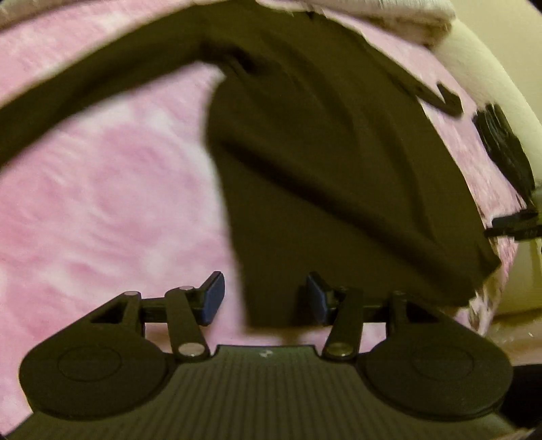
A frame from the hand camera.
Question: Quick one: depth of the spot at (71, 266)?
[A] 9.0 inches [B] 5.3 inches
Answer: B

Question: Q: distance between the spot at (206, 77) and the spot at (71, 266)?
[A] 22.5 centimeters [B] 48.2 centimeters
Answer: A

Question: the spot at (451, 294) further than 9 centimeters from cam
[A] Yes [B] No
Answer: A

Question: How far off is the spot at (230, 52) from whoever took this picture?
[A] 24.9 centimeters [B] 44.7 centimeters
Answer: A

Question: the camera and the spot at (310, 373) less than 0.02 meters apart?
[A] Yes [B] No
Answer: B

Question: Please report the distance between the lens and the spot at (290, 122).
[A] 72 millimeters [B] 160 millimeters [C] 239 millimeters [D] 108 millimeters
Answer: C

